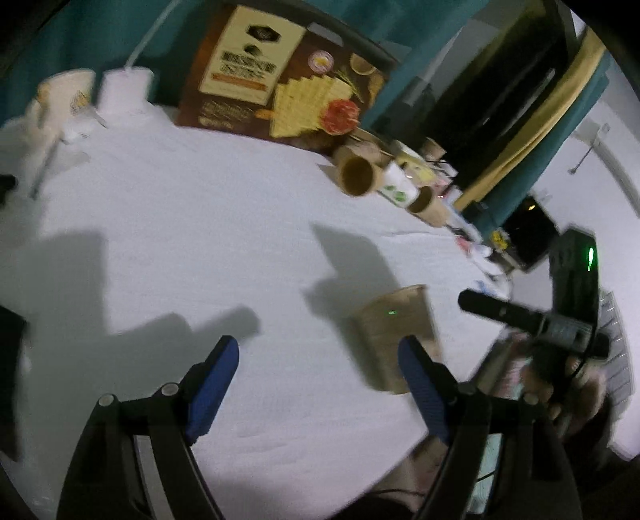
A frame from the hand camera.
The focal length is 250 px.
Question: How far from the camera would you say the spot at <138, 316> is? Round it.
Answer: 14 cm

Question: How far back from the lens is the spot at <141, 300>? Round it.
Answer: 14 cm

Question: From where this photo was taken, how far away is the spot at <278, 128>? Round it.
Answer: 37 cm

